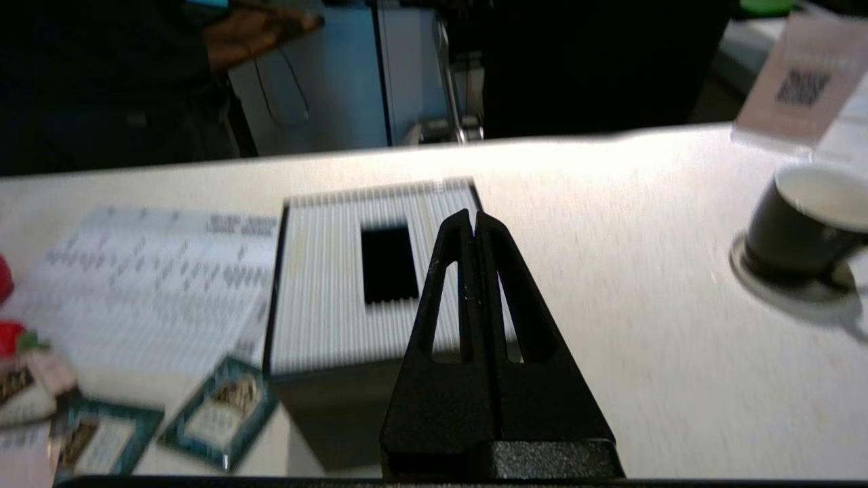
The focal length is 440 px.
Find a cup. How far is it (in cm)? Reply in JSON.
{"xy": [793, 230], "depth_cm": 37.9}
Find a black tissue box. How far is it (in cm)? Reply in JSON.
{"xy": [369, 272], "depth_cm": 25.6}
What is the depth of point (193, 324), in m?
0.41
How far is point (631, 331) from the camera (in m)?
0.40
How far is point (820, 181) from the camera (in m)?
0.40
